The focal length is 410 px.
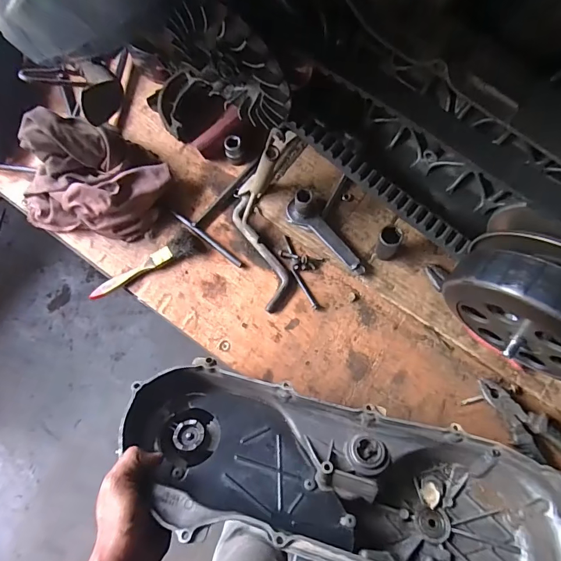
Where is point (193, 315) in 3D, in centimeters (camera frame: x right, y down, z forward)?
(-11.9, 4.7, 55.7)

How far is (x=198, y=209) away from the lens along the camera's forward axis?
0.606 metres

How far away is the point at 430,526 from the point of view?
44.8 cm

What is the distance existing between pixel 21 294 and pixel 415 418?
1344 millimetres

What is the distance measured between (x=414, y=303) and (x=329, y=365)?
0.141 metres

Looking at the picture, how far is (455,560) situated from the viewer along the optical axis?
0.426 m

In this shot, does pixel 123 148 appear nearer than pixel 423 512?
No

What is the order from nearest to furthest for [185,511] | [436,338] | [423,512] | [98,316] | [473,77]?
[473,77] < [185,511] < [423,512] < [436,338] < [98,316]

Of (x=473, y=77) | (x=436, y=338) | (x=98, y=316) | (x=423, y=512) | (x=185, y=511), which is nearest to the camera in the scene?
(x=473, y=77)

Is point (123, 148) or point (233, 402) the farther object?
point (123, 148)

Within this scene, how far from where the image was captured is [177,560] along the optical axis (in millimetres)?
1086

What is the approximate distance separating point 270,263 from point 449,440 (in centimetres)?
30.7

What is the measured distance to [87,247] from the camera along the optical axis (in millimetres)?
598

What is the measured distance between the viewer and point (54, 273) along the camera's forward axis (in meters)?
1.354

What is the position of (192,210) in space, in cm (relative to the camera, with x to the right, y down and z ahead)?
(-13.2, -10.4, 60.9)

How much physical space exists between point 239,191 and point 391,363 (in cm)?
32.3

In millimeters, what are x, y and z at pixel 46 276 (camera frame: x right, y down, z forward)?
(-778, -15, 1359)

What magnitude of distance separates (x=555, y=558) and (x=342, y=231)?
0.421 m

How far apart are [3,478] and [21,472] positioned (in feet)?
0.178

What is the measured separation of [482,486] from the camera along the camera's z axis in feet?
1.520

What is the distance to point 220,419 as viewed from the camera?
1.620ft

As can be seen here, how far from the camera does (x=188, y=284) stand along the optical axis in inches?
22.44

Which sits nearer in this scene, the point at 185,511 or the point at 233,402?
the point at 185,511
